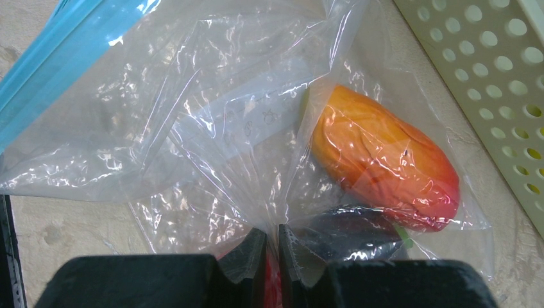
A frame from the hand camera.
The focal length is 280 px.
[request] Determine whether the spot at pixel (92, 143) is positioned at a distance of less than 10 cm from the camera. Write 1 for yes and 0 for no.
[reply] 0
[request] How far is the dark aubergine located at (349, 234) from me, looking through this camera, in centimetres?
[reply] I'd estimate 15.0 cm.
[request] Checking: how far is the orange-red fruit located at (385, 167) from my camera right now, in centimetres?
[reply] Around 14.8 cm.
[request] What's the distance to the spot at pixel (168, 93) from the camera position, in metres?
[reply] Estimated at 0.181 m.
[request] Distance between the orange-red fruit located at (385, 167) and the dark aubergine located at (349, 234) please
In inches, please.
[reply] My estimate is 1.6 in.
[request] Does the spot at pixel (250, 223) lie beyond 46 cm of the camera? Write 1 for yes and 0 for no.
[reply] 0
